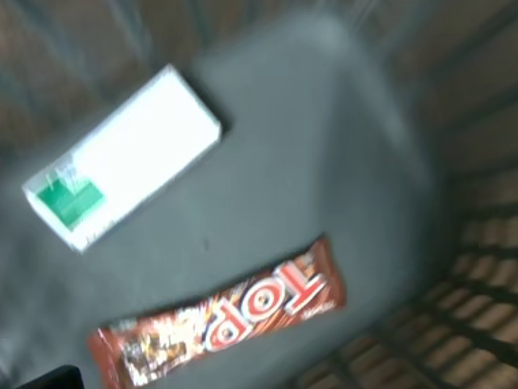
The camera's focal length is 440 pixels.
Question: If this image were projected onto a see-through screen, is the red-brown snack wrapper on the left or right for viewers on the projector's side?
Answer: left

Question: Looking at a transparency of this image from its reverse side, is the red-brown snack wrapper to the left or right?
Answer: right

